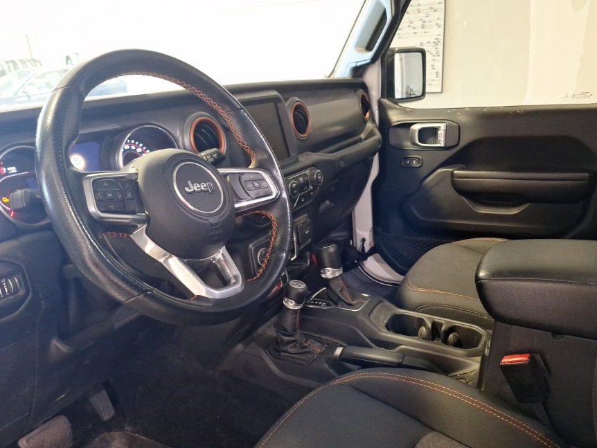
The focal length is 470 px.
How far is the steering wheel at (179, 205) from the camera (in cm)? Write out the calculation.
Endpoints: (163, 53), (163, 322)
Physical size ≈ 36.8 cm
Apparent size = 322 - 53 = 269 px
Depth = focal length × physical size / apparent size = 470 × 36.8 / 269 = 64.3 cm
